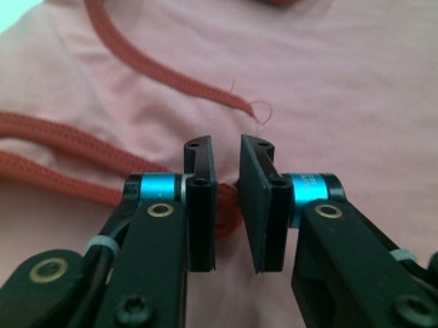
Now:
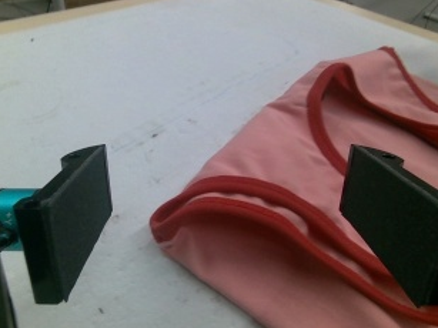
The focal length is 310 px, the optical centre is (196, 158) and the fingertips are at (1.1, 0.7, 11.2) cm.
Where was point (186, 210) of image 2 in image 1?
out of view
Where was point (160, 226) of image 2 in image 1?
out of view
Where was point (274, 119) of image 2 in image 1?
[37, 17]
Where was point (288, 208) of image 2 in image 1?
[16, 138]
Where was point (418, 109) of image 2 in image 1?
out of view
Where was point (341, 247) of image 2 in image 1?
[101, 164]
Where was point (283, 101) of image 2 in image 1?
out of view
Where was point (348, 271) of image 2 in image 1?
[106, 193]
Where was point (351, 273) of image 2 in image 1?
[110, 193]
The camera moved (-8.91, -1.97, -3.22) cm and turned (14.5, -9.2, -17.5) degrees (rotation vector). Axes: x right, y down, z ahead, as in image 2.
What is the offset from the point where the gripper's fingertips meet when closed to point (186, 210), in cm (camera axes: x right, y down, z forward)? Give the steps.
In image 1: out of view, so can't triangulate
Depth by eye: about 14.3 cm
Right of the camera = (x - centre x) * depth / focal length = (186 - 196) * 14.3 / 310 = -0.5 cm
Down from the camera = (y - centre y) * depth / focal length = (210 - 158) * 14.3 / 310 = 2.4 cm
Offset = (right, down, depth) - fingertips = (-0.5, 2.4, 14.3) - (1.1, 0.7, 11.2) = (-1.6, 1.7, 3.1) cm
Between the fingers? no
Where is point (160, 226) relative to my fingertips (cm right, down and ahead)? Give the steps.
In image 1: out of view, so can't triangulate
Depth by eye: about 14.8 cm
Right of the camera = (x - centre x) * depth / focal length = (160 - 196) * 14.8 / 310 = -1.7 cm
Down from the camera = (y - centre y) * depth / focal length = (226 - 158) * 14.8 / 310 = 3.2 cm
Offset = (right, down, depth) - fingertips = (-1.7, 3.2, 14.8) - (1.1, 0.7, 11.2) = (-2.8, 2.5, 3.6) cm
Between the fingers? no
